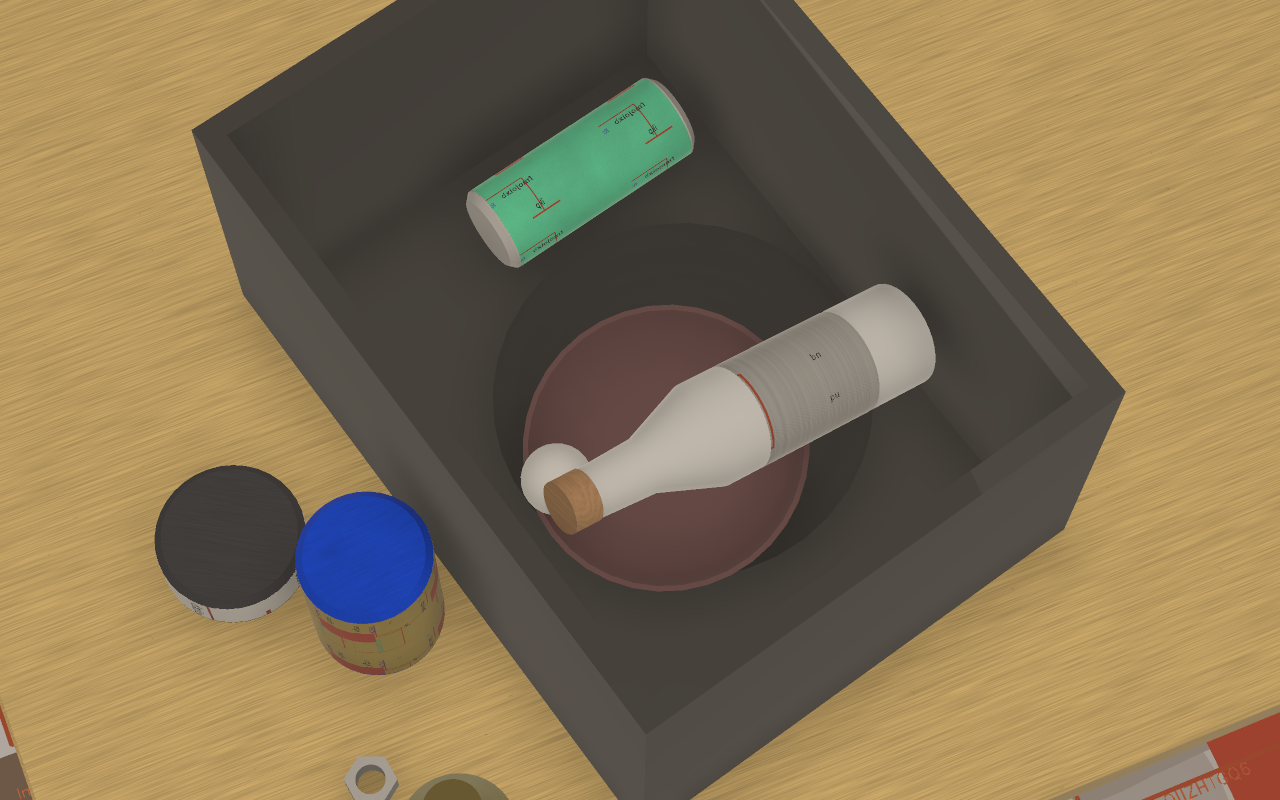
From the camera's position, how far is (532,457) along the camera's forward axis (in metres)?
1.594

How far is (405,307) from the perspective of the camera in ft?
5.609

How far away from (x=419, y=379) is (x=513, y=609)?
0.216 metres

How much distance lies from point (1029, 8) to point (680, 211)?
0.843ft

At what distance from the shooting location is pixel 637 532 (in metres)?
1.644

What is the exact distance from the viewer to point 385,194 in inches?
66.69

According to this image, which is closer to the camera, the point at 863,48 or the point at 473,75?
the point at 473,75

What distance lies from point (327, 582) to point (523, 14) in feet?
1.106

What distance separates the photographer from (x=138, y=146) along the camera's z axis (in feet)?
5.740

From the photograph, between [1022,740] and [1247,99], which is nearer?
[1022,740]

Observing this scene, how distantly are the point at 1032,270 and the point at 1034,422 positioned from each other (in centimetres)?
18.6

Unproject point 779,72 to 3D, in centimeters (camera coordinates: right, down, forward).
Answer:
(7.6, -17.9, 158.3)

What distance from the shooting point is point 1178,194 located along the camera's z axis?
1.742 metres

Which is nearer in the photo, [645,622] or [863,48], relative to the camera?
[645,622]

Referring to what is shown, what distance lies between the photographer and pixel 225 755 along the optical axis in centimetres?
161.6

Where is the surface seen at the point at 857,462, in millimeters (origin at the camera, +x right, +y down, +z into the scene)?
(124, 36, 1651)

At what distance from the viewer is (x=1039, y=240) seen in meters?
1.731

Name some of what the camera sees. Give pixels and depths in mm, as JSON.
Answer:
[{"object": "bottle", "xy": [757, 406], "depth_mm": 1527}]
